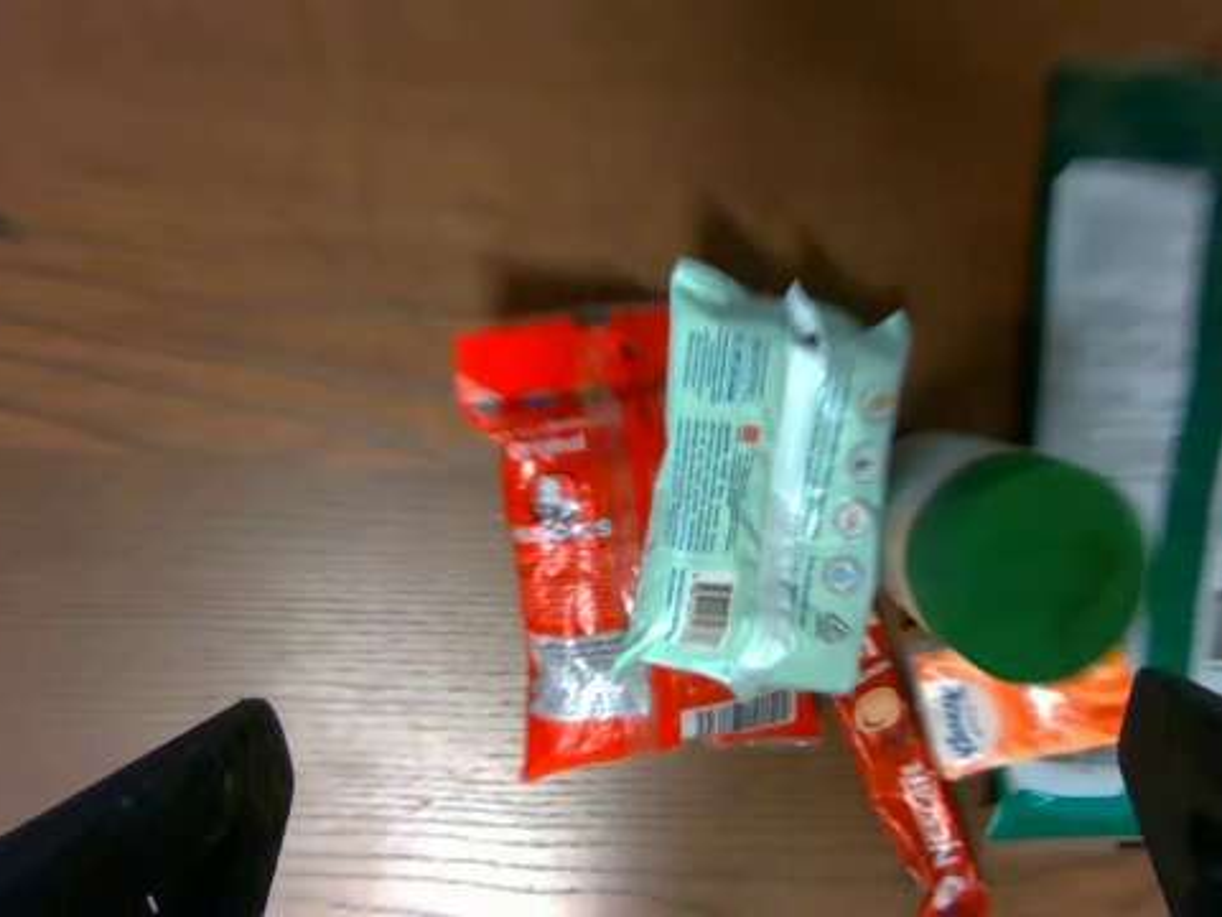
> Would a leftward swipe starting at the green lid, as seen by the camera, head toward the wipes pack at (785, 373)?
yes
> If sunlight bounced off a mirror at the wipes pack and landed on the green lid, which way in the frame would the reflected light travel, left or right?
right
